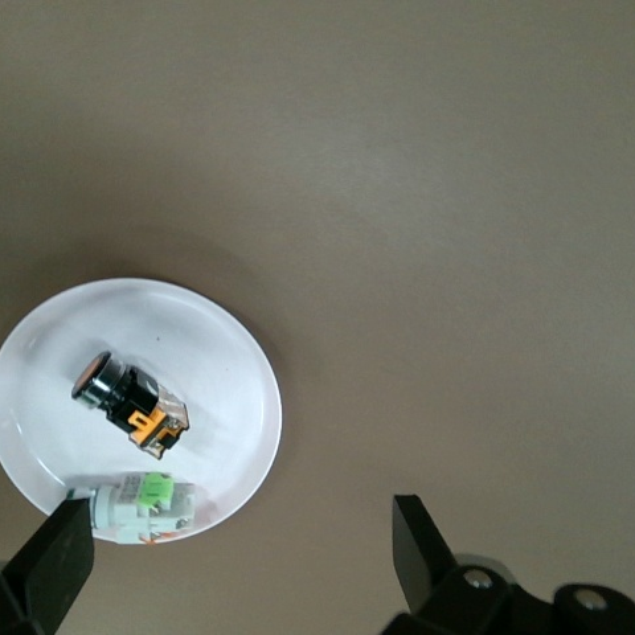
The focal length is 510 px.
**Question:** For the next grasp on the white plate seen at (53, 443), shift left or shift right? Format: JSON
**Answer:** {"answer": "left"}

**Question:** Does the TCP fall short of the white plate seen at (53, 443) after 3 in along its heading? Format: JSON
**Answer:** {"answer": true}

